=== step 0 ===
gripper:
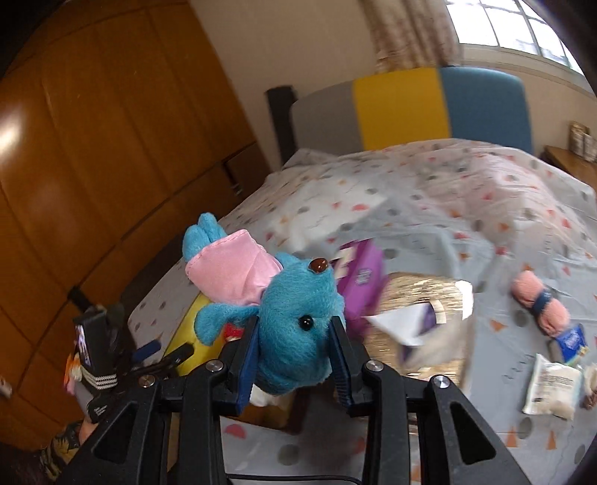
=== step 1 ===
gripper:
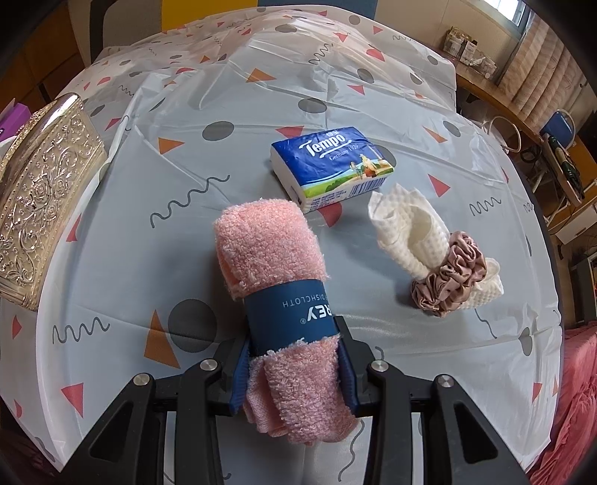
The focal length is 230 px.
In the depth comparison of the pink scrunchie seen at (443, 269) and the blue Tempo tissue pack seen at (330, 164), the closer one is the pink scrunchie.
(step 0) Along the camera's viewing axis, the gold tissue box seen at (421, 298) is 22.0 centimetres out.
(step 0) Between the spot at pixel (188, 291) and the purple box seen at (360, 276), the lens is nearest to the purple box seen at (360, 276).
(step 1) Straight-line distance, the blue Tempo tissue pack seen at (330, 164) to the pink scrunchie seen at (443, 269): 9.4 centimetres.
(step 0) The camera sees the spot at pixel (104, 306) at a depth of 80.8 centimetres.
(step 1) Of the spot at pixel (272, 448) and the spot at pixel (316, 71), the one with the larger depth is the spot at pixel (316, 71).
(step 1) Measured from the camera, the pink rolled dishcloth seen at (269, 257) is 10.2 centimetres away.
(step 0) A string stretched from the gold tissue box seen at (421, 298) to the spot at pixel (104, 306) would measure 121.5 centimetres.
